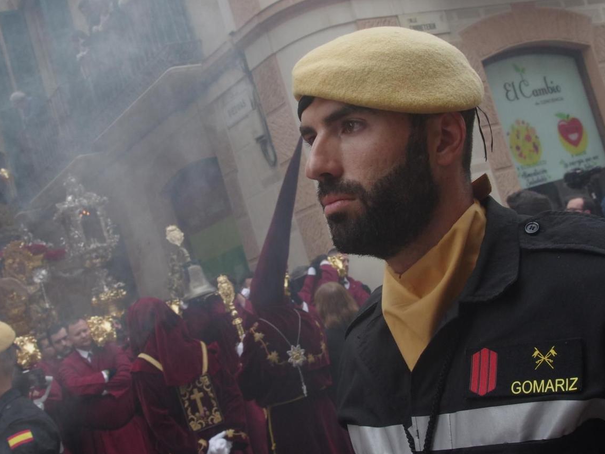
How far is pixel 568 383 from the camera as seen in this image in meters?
1.20

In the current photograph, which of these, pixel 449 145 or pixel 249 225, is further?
pixel 249 225

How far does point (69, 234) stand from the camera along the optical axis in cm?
973

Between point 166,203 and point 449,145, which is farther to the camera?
point 166,203

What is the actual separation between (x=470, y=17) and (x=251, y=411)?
17.6ft

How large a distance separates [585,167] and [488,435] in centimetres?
991

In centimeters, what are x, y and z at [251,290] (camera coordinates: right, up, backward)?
(-28, -35, -480)

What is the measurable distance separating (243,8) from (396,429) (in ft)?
27.7

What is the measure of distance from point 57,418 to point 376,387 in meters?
4.94

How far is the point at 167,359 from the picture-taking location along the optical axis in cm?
472

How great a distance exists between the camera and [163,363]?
472cm

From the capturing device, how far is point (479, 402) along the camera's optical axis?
4.23 feet

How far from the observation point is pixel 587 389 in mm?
1179

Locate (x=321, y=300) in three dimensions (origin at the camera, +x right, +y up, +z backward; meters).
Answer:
(0.11, -0.44, -5.19)

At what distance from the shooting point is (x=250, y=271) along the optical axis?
33.4ft

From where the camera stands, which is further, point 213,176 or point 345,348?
point 213,176

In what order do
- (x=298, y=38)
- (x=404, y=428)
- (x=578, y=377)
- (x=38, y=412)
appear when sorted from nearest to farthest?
(x=578, y=377), (x=404, y=428), (x=38, y=412), (x=298, y=38)

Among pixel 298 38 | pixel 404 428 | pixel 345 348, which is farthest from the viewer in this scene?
pixel 298 38

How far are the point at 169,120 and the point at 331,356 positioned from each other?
6.60 meters

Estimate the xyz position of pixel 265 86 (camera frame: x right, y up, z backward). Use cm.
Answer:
(-40, 150, -930)

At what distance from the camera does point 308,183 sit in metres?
9.00

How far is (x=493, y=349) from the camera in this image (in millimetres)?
1294

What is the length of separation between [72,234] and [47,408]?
4.04 metres
